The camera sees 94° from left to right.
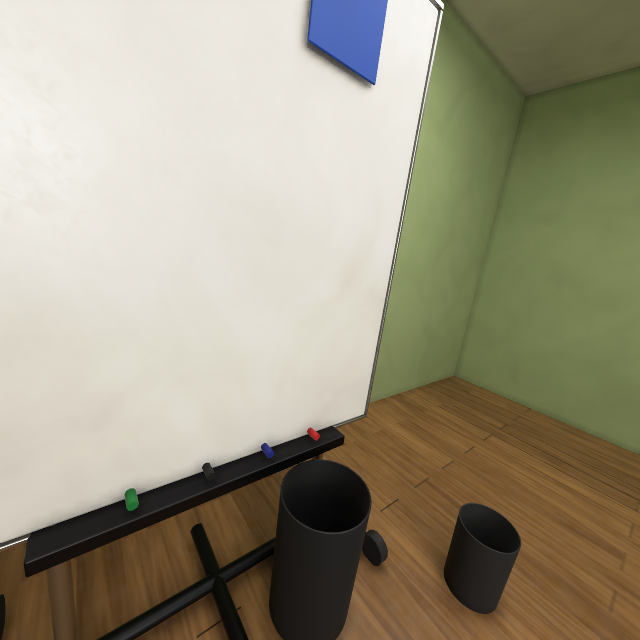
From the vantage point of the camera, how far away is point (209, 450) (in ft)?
2.70

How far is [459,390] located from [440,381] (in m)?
0.21

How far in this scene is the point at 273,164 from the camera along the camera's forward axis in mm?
718

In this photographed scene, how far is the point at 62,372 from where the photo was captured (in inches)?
22.56

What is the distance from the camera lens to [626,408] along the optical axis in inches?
87.70

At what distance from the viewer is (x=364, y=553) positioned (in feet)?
3.91

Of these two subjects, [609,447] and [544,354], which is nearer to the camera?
[609,447]

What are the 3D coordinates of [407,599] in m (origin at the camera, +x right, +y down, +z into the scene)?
(0.313, 0.998, 1.057)

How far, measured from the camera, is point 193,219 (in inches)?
25.30

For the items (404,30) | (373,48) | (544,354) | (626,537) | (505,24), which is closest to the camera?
(373,48)

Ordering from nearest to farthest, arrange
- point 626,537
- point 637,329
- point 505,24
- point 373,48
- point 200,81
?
1. point 200,81
2. point 373,48
3. point 626,537
4. point 505,24
5. point 637,329

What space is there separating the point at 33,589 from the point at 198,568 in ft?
1.62

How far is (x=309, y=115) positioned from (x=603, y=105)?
287.4cm

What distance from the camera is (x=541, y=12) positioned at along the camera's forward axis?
5.825 ft

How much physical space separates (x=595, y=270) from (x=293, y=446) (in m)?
2.74

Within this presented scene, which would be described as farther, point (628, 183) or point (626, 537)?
point (628, 183)

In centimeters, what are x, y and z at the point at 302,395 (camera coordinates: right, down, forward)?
(-5.8, 25.1, 98.5)

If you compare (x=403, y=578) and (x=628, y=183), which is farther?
(x=628, y=183)

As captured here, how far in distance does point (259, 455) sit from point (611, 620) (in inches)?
56.15

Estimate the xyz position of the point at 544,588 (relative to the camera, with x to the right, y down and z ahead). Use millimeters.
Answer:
(878, 1049, 1157)

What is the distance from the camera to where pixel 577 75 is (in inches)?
89.58

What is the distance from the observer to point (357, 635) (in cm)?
93.9

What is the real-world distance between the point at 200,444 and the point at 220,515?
0.71 metres
